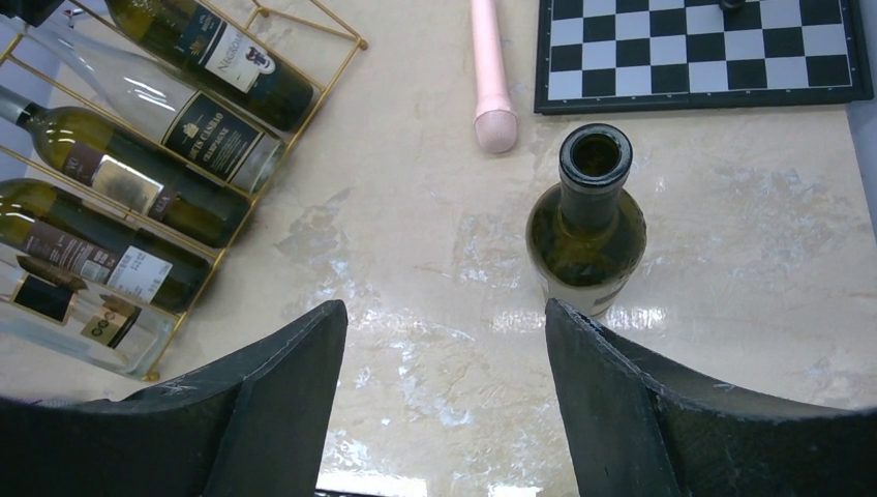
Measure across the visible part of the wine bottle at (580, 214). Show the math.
Physical size ≈ 6.6 cm
Edge pixels: (538, 200), (645, 236)
Apparent size = sqrt((645 - 538)^2 + (236 - 200)^2) = 113 px
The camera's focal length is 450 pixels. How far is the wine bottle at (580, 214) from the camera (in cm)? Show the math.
Distance = focal length * physical size / apparent size = 450 * 6.6 / 113 = 26.3 cm
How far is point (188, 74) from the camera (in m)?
0.499
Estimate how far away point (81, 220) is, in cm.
46.3
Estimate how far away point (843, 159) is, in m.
0.427
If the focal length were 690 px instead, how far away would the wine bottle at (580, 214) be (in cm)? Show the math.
Distance = focal length * physical size / apparent size = 690 * 6.6 / 113 = 40.3 cm
